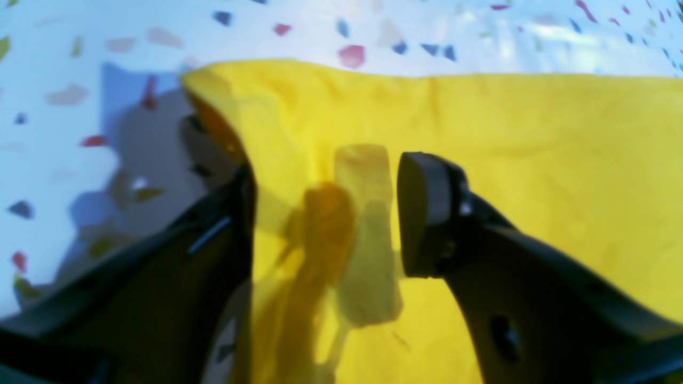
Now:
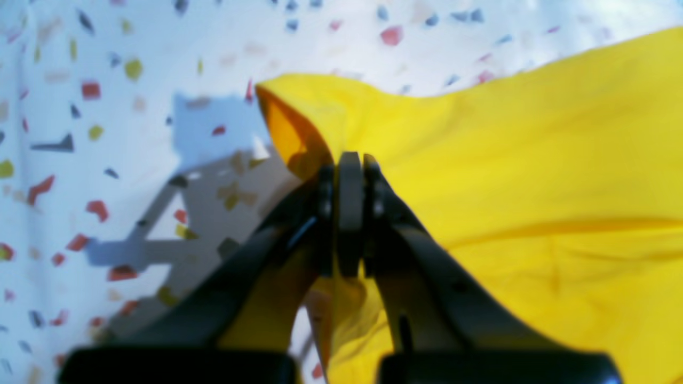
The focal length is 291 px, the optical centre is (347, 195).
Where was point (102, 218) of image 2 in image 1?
out of view
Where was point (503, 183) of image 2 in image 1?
hidden
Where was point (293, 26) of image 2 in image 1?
[225, 21]
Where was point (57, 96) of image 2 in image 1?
out of view
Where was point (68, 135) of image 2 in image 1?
out of view
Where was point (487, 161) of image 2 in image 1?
hidden
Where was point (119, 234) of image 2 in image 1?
out of view
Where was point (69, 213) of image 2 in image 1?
out of view
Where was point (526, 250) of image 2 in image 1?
hidden
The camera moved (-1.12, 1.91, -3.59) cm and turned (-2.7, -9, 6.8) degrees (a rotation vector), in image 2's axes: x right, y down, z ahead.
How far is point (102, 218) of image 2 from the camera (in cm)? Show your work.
Match in image 1: out of view, so can't triangulate
Estimated depth ~ 15.7 cm
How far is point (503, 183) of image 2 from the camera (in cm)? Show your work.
Match in image 1: hidden, so can't triangulate
Estimated depth ~ 16.0 cm
